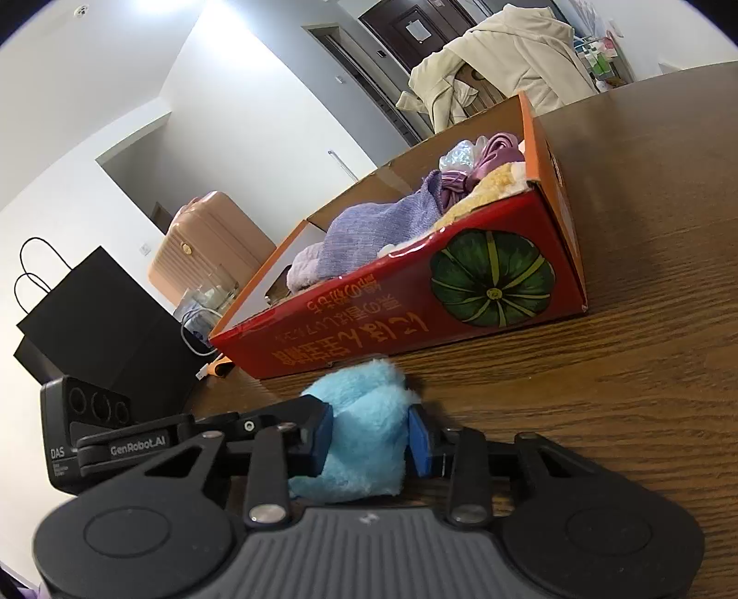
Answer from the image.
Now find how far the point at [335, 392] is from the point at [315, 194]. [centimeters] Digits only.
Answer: 318.4
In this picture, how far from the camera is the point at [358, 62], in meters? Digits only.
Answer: 2.973
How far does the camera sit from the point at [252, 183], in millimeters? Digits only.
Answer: 3114
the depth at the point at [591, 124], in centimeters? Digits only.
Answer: 25.9
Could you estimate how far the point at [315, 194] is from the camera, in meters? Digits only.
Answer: 3.004
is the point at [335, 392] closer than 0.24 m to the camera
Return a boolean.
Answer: true
